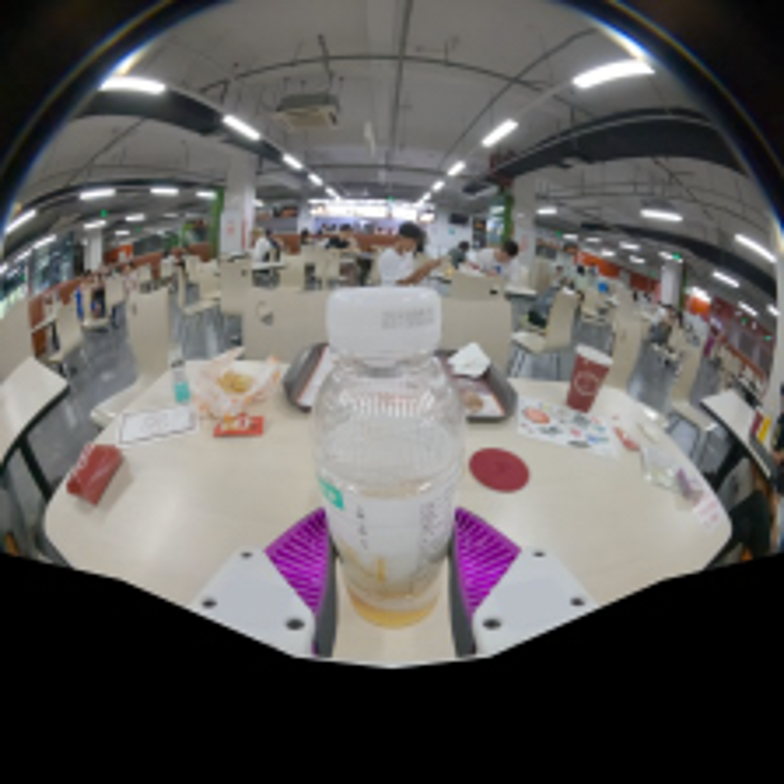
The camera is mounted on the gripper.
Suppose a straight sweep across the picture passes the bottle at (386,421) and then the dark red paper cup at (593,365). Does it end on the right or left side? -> right
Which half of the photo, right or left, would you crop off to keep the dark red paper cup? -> left
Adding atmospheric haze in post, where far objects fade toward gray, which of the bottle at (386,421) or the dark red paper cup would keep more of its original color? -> the bottle
